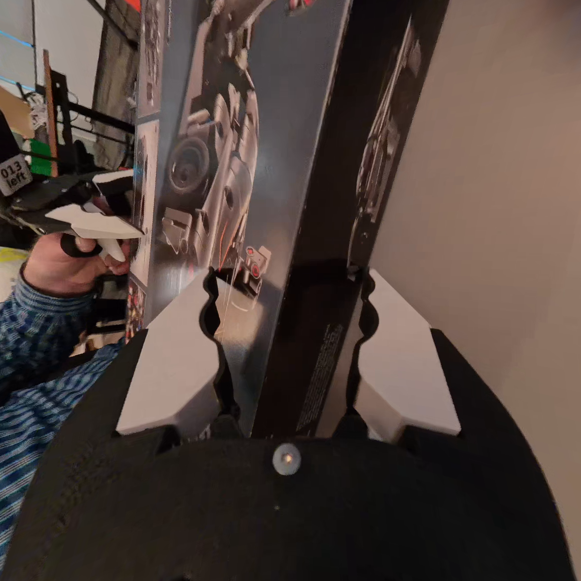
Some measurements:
The camera sees pixel (105, 110) at a depth of 3.801 m.
In this photo, of pixel (521, 500) and pixel (544, 227), the one closer to the camera is pixel (521, 500).
Measured from the camera, pixel (567, 393) is 0.096 m away.
In the real scene, pixel (566, 270) and pixel (521, 500) are separated by 0.093 m, point to point.
